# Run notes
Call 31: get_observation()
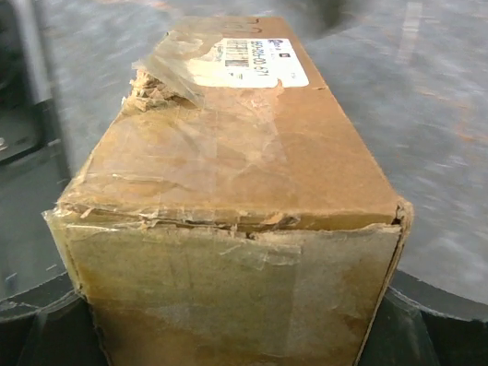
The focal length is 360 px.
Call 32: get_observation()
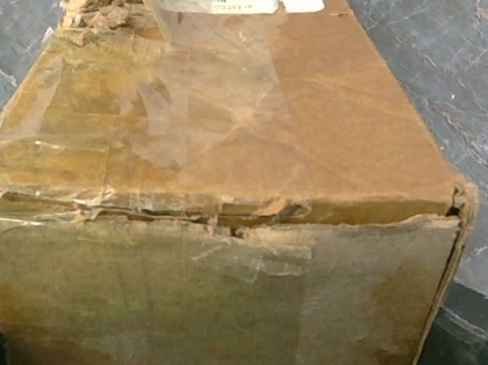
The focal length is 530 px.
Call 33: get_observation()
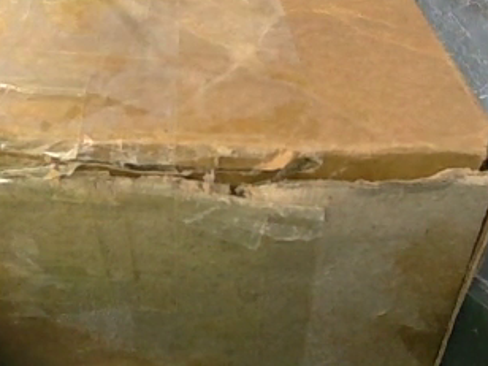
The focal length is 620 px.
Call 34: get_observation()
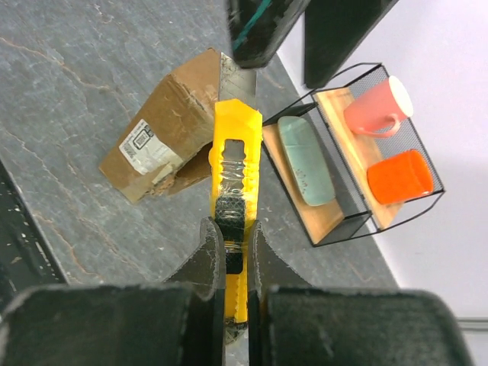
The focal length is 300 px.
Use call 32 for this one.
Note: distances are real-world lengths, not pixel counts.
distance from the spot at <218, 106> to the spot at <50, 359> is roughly 5.0 cm
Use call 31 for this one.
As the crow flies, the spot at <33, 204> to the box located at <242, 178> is 28.1 cm.
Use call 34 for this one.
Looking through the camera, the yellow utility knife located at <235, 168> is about 13.8 cm away.
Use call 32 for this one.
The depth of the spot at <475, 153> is 26.7 cm.
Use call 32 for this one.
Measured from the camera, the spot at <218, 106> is 9.0 cm away.
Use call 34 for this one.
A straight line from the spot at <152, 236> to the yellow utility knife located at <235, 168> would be 34.0 cm long.
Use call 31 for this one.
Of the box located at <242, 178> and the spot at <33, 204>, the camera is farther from the spot at <33, 204>.
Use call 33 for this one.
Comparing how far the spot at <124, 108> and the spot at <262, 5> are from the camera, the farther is the spot at <262, 5>.
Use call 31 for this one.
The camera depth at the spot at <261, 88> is 13.0 cm.
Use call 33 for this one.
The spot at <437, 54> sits 8.7 cm from the camera.
